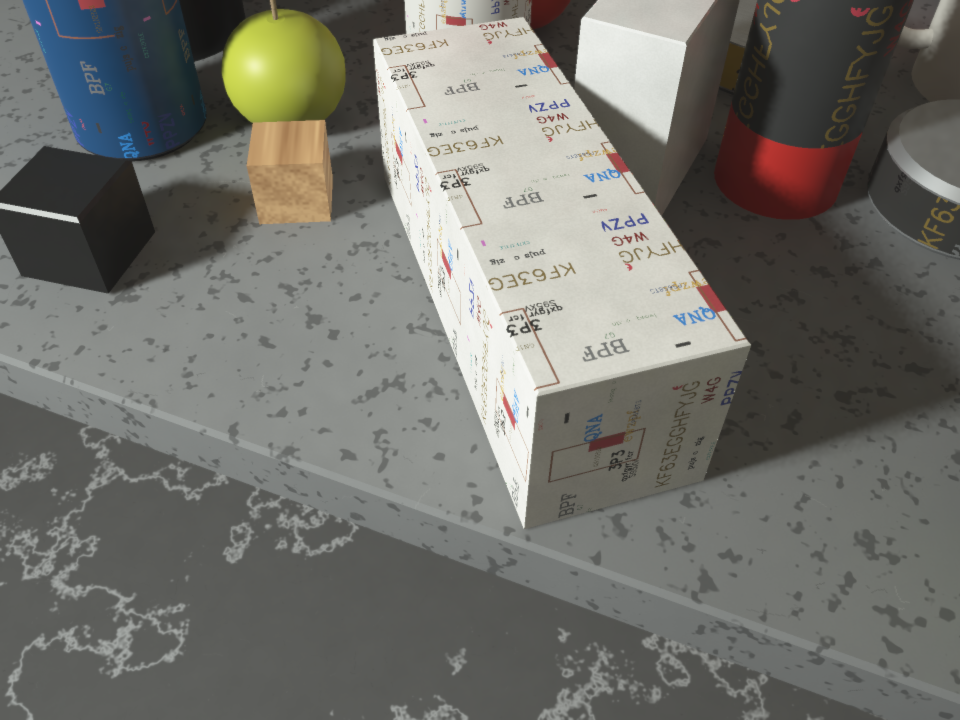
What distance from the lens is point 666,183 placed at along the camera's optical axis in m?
0.404

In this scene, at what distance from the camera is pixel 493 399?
0.312 meters

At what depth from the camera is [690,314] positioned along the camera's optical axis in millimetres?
277

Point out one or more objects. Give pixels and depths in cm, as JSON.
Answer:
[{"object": "box", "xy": [654, 81], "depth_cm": 35.5}, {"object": "block", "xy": [290, 171], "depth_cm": 39.6}]

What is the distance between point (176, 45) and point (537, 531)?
11.20 inches

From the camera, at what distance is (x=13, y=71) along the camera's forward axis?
0.500 m

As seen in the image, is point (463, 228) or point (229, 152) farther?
point (229, 152)

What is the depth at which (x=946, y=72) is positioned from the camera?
0.476 m

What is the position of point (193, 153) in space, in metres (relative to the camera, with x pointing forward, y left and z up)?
(0.452, 0.144, 0.104)

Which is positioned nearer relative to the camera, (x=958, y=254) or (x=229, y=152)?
(x=958, y=254)

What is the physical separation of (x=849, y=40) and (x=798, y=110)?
1.38 inches

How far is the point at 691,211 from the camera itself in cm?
42.6

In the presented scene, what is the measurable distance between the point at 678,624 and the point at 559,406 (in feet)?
0.320

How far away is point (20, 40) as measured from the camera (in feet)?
1.711

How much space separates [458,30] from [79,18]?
0.533ft

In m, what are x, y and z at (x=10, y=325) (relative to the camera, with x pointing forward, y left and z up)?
(0.372, 0.194, 0.014)

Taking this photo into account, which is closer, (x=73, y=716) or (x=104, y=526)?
(x=73, y=716)

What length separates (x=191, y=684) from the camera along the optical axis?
1194mm
